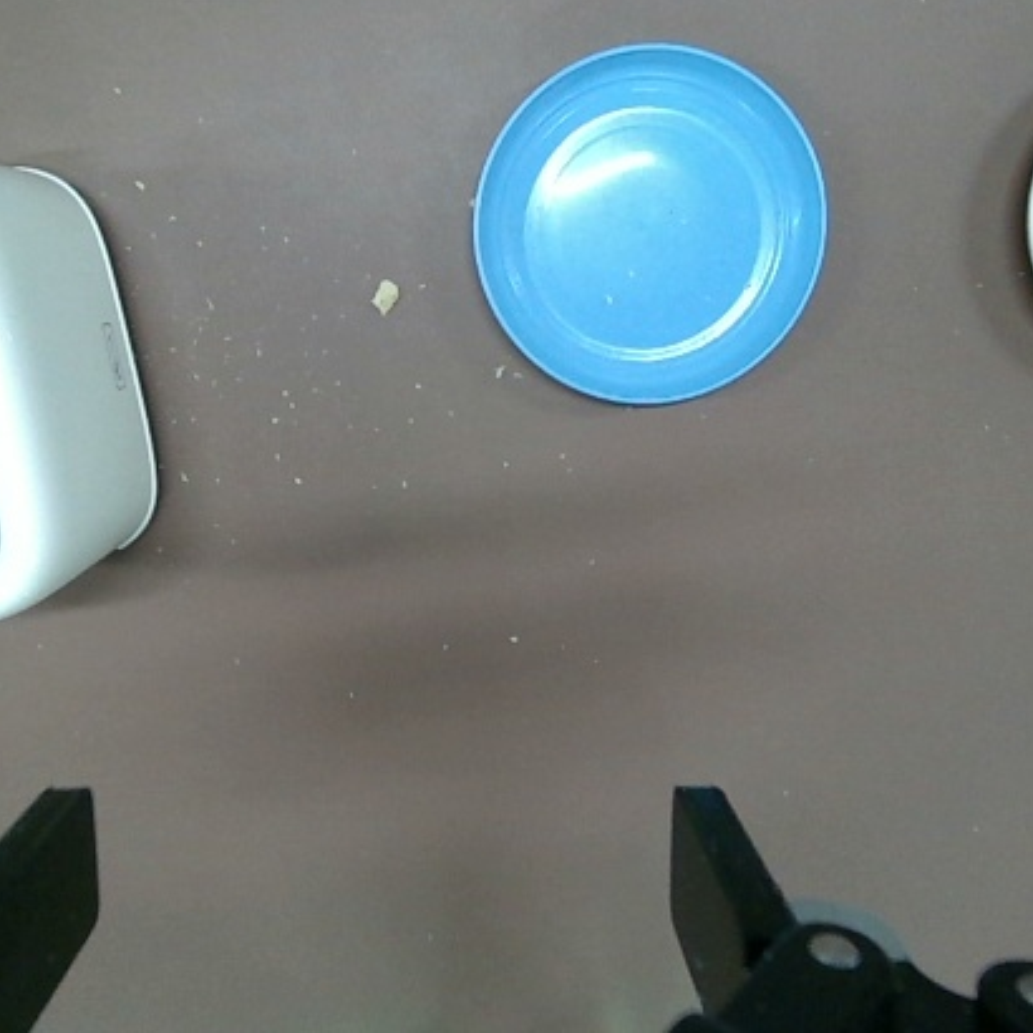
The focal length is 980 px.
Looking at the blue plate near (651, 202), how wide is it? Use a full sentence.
The blue plate near (651, 202) has a width of 19.8 cm.

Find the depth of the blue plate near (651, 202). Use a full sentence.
Looking through the camera, the blue plate near (651, 202) is about 56.3 cm away.

